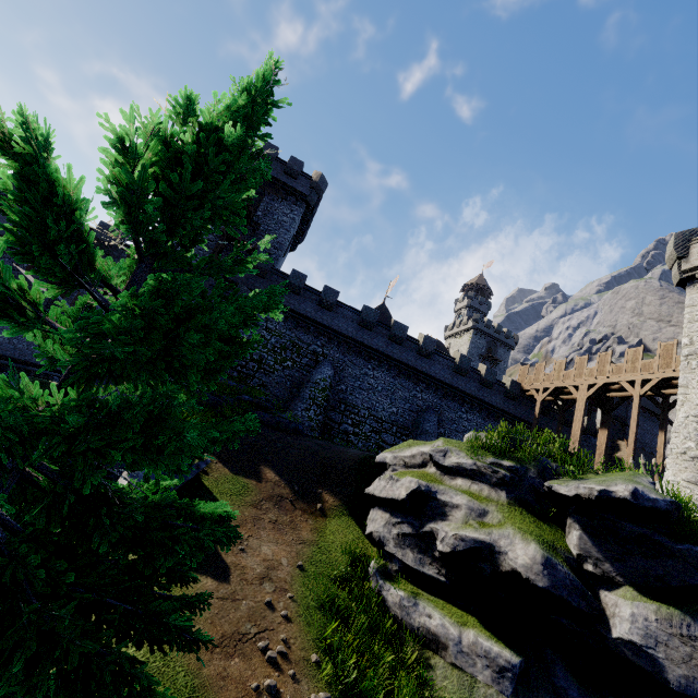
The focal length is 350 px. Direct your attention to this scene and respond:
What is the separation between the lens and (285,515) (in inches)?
548

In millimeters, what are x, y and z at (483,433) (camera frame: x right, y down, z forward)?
(5415, 3398, 14031)

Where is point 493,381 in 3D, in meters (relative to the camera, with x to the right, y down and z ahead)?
(13.61, 3.03, 32.88)

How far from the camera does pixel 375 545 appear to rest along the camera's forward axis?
12641 millimetres

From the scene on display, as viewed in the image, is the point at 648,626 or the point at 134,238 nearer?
the point at 134,238

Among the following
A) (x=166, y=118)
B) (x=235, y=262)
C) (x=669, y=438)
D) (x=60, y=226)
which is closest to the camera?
(x=60, y=226)

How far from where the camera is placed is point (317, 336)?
95.4 ft

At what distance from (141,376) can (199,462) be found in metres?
10.3

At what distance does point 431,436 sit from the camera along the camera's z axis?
2939cm

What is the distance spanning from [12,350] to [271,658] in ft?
55.8

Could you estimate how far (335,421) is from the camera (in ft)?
93.3

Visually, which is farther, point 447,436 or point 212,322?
point 447,436

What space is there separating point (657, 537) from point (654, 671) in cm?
284

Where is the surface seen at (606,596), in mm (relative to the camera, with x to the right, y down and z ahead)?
(6473, 6199, 8758)

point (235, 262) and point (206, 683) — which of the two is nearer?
point (235, 262)

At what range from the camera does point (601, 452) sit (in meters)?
26.9

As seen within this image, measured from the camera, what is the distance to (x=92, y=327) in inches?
114

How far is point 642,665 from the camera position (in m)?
7.71

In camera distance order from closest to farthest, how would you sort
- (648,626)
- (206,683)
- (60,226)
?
(60,226) → (206,683) → (648,626)

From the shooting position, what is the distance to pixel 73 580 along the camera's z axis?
354cm

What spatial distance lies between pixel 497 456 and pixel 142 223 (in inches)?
476

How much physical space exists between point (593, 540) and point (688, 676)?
272 centimetres

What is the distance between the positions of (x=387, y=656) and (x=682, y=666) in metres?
6.32
